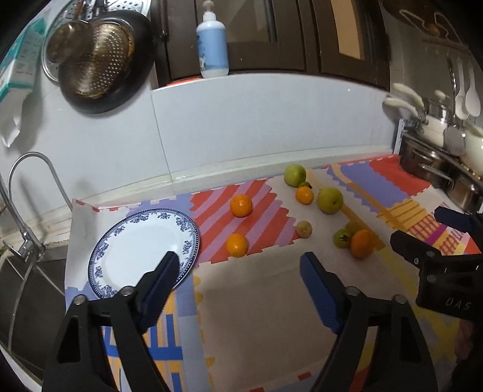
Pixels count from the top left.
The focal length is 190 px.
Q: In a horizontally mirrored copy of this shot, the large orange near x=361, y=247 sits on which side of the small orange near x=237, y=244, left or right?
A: Left.
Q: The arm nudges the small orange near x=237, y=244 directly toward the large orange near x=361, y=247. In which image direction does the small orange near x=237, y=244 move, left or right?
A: Right.
